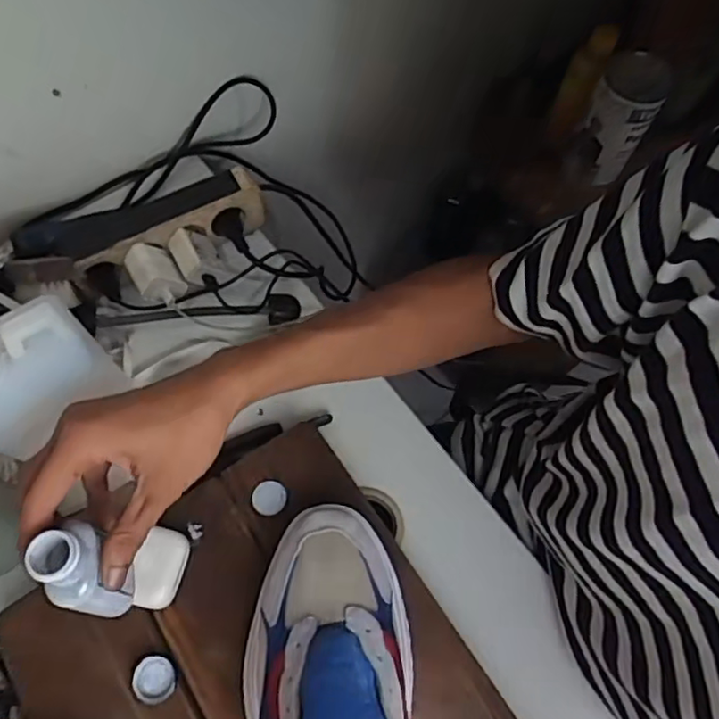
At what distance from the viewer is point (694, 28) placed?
84.8cm

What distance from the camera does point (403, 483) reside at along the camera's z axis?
576 millimetres

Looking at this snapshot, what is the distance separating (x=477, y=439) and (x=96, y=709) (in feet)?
1.354

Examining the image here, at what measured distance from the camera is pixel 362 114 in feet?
3.475

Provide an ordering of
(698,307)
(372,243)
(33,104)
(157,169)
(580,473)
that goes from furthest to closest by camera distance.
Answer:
(372,243) > (157,169) > (33,104) > (580,473) > (698,307)

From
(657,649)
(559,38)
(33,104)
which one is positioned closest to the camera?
(657,649)

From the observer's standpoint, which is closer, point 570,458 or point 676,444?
point 676,444

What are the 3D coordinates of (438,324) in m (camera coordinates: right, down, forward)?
(0.058, -0.026, 0.467)

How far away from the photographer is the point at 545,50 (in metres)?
1.029

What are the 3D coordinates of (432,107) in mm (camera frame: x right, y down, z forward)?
(123, -426, 1071)

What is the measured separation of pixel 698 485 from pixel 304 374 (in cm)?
24.5

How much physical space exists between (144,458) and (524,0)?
894 mm

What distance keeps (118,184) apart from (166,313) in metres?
0.193

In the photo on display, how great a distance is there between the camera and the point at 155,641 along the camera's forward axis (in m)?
0.460

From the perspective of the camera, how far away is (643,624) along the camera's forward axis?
39.1 cm

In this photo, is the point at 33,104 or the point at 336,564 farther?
the point at 33,104

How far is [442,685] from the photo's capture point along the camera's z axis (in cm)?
45.8

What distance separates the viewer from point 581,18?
3.201 ft

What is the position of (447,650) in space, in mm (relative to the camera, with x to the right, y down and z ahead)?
(65, 215, 468)

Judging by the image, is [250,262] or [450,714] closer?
[450,714]

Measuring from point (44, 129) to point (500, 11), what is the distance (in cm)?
68.8

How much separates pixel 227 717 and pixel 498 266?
376 mm

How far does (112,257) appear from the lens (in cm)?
59.5
